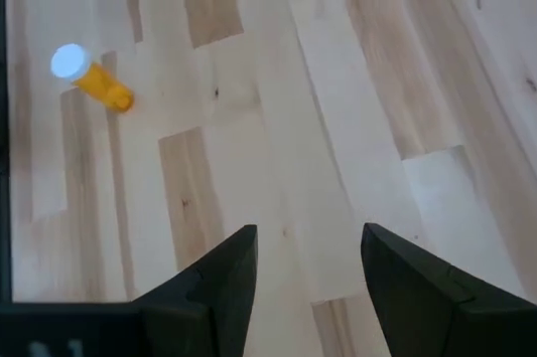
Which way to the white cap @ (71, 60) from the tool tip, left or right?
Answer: left
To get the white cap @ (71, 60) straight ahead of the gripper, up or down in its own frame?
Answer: up
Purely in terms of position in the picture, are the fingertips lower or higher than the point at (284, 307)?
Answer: higher
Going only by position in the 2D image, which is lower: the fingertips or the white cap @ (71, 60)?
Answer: the fingertips
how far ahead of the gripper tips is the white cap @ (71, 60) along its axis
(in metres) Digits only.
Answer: 0.143
